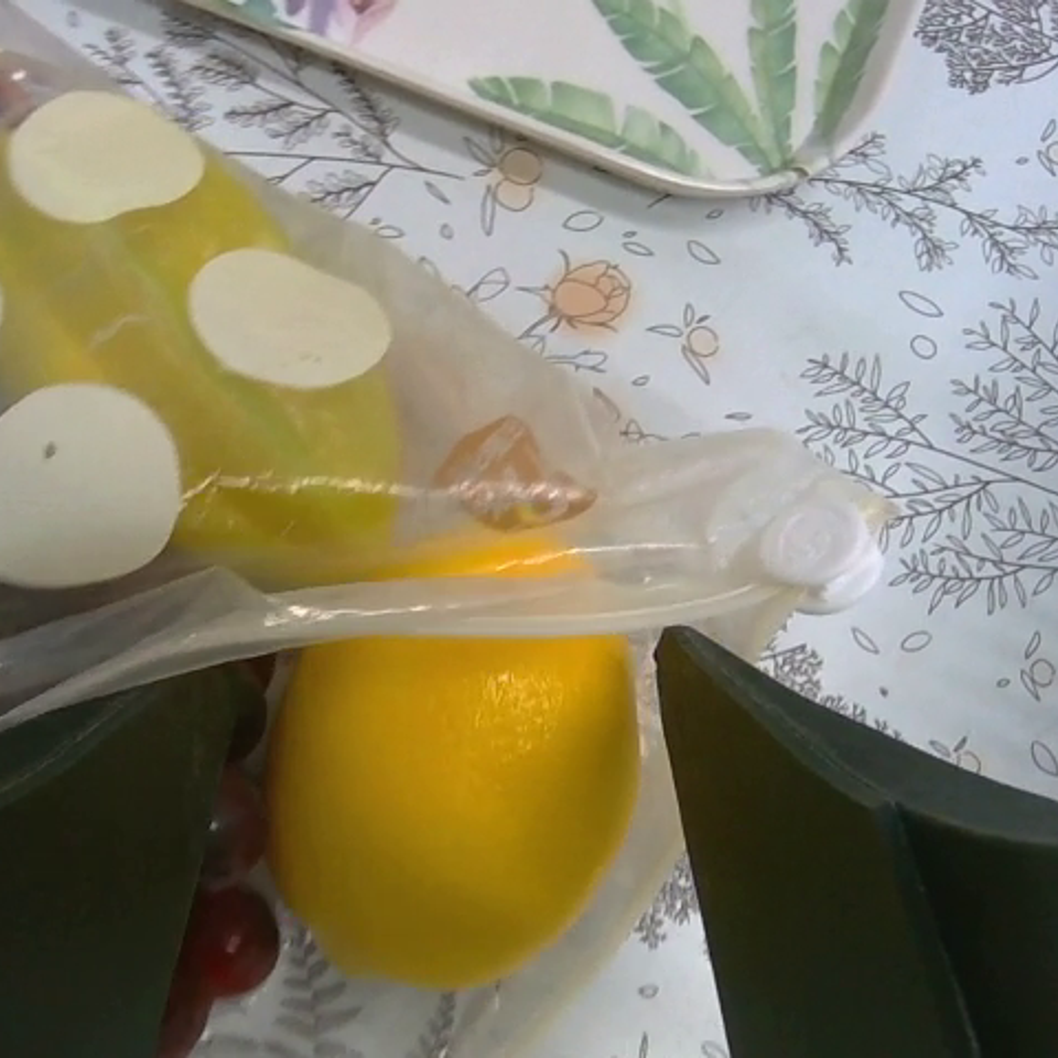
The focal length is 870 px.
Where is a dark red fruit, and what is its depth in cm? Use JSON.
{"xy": [239, 814], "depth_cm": 14.6}
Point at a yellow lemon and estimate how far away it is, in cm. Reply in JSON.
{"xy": [455, 776], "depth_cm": 13.4}
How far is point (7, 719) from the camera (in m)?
0.115
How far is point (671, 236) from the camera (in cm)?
21.6
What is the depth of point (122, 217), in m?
0.129
